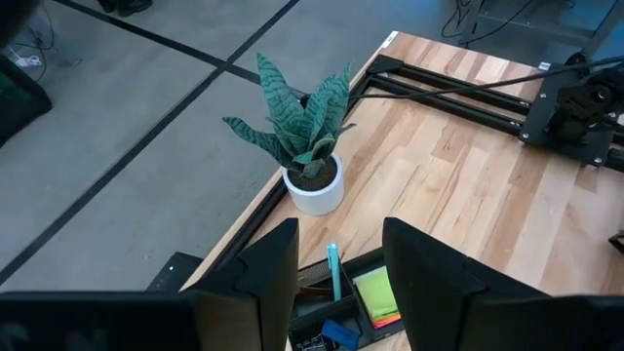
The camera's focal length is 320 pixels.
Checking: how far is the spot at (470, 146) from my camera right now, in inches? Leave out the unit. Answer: 22.7
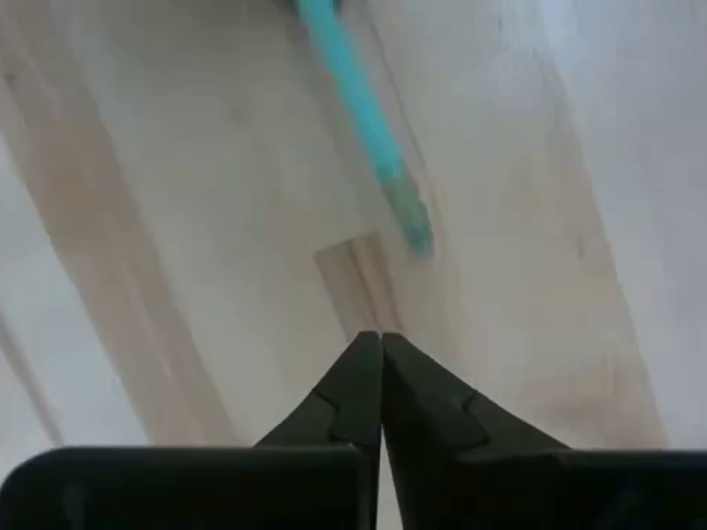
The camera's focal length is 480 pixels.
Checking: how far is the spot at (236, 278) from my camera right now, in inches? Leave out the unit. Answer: 6.5
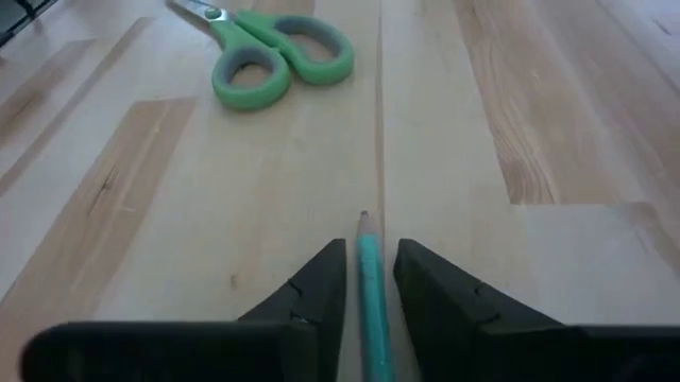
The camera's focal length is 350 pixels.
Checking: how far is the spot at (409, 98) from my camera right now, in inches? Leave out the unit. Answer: 6.1
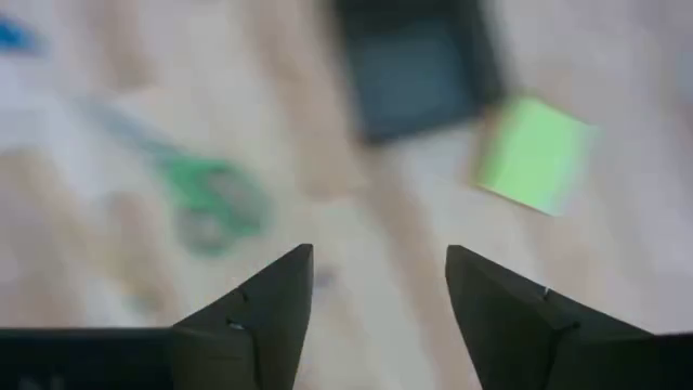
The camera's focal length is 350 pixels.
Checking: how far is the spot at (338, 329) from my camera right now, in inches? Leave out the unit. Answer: 11.5
